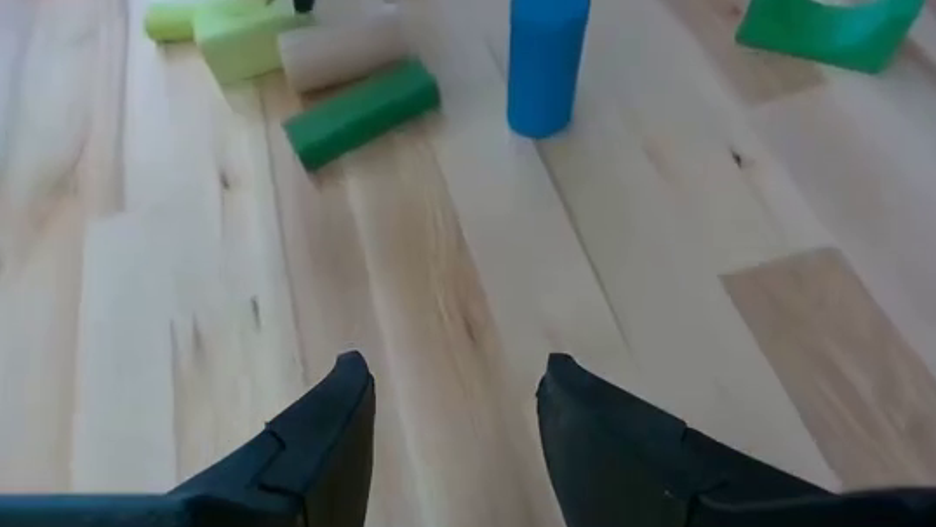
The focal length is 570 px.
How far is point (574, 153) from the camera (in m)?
0.25
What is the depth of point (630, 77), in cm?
26.6
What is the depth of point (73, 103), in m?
0.32
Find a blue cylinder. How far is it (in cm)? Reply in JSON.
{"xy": [547, 54], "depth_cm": 21.7}
